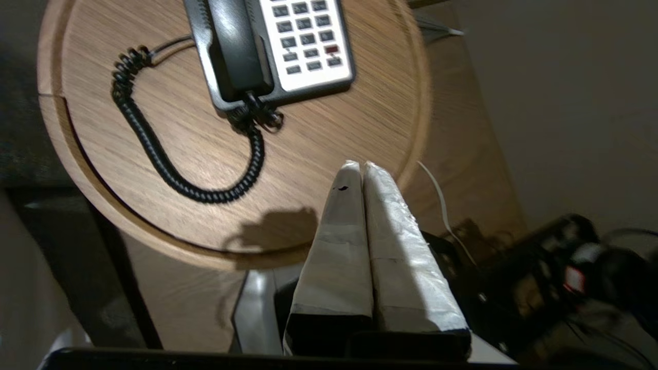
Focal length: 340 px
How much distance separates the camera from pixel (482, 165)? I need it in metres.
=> approximately 1.110 m
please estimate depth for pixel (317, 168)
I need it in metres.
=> approximately 0.382 m
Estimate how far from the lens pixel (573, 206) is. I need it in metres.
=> approximately 0.929 m
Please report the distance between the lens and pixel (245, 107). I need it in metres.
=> approximately 0.311 m
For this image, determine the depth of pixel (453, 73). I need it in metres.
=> approximately 1.060 m
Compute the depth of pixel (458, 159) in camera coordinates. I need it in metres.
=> approximately 1.084 m
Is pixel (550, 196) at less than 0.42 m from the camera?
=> no
